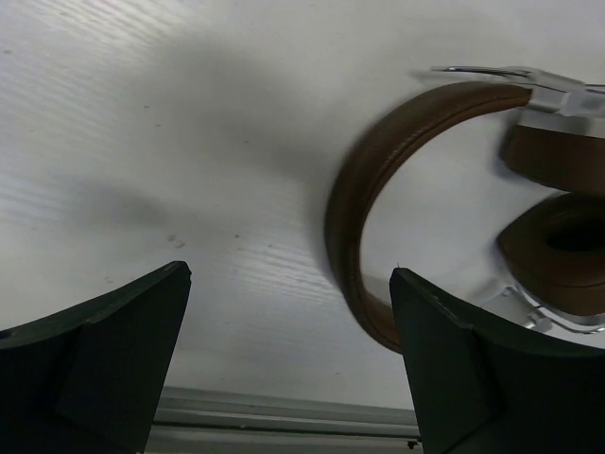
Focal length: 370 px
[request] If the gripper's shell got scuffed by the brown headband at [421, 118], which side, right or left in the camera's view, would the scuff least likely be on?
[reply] left
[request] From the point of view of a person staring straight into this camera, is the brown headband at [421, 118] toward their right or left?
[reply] left
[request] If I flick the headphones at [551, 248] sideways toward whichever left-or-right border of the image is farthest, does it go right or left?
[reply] left
